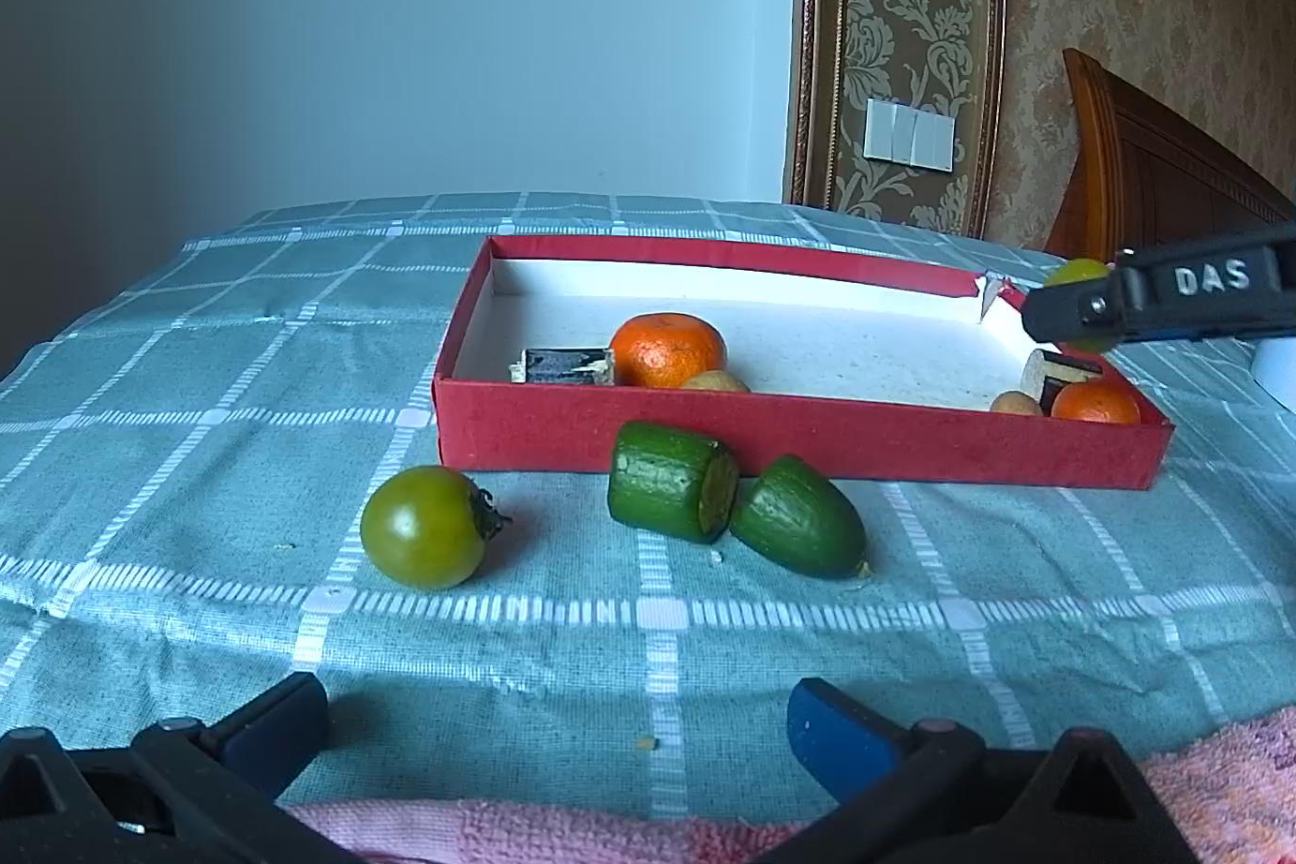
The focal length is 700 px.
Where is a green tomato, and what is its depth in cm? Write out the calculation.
Location: (425, 528)
Endpoints: (392, 579), (463, 474)
Size in pixels = √((463 - 392)² + (579 - 474)²) = 127 px
True size ≈ 3.3 cm
Depth = focal length · true size / size in pixels = 700 · 3.3 / 127 = 18.2 cm
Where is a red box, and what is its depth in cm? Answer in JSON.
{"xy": [841, 325], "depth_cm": 35.1}
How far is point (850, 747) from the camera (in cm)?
11.1
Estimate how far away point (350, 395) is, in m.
0.283
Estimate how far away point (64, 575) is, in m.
0.185
